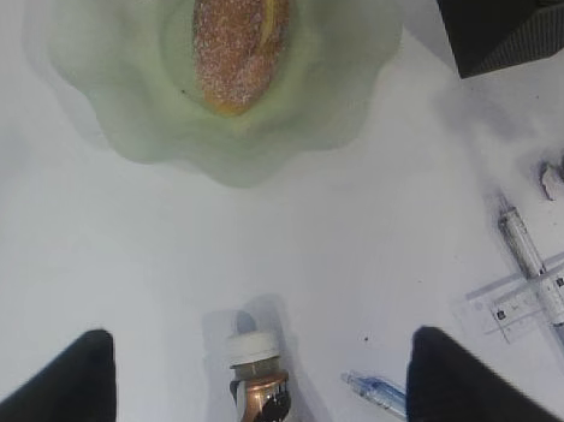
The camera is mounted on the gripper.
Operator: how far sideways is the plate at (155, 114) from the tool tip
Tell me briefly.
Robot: For the plate: 6.9cm left.
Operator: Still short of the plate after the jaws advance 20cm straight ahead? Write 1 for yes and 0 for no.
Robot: 1
